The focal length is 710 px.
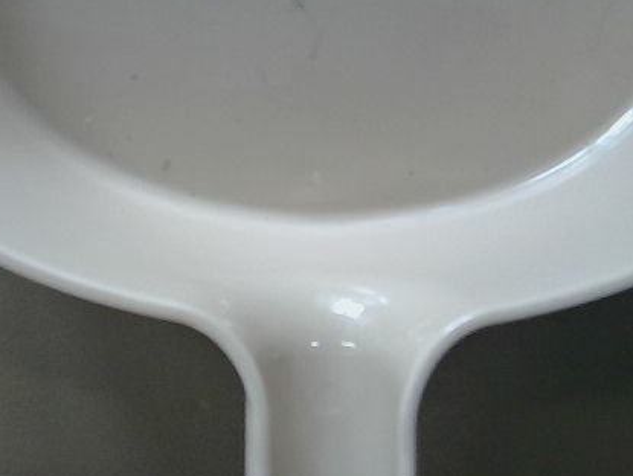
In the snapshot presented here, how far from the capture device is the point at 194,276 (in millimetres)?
162

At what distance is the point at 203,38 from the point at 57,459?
12.1 cm

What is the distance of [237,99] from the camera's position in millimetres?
185

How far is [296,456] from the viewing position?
14.2cm

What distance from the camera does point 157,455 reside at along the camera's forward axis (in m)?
0.193

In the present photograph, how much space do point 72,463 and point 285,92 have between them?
117 mm

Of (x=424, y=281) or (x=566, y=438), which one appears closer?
(x=424, y=281)

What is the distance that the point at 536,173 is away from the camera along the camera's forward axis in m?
0.192

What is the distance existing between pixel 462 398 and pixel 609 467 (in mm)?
45

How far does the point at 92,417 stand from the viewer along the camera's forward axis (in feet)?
0.628

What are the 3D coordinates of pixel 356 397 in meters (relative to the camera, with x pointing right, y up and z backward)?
(0.008, -0.032, -0.145)

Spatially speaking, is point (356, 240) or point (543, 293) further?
point (356, 240)

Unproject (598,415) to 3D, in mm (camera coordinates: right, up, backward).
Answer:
(76, -48, -198)

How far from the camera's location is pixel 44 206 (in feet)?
0.544

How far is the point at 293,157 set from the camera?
188mm

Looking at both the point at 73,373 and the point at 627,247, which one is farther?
the point at 73,373

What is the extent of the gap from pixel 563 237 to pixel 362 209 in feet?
0.164

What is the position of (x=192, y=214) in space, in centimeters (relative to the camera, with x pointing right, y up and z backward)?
(-3.2, 0.6, -18.3)

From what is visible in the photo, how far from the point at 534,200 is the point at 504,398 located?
54mm

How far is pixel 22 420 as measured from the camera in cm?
19.0

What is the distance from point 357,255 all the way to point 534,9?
0.079 m
